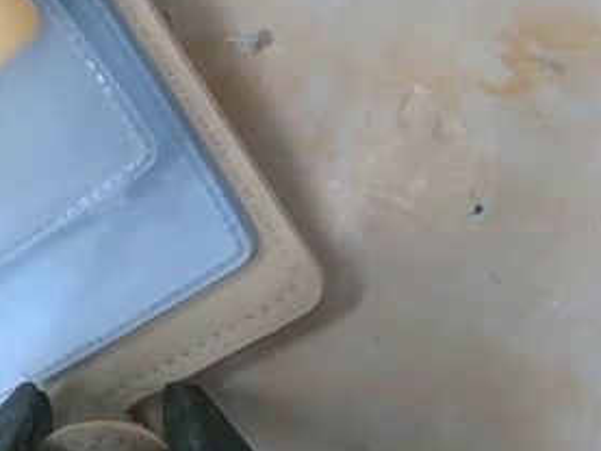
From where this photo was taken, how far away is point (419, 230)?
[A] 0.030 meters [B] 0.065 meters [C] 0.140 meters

[C] 0.140 meters

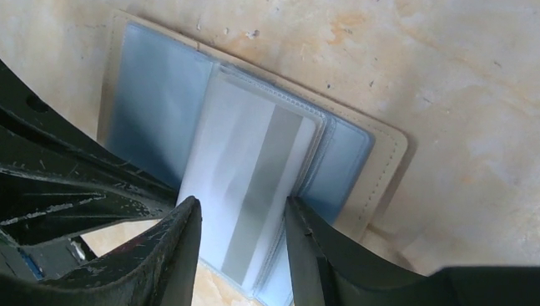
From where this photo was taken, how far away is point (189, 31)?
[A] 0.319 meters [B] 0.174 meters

[B] 0.174 meters

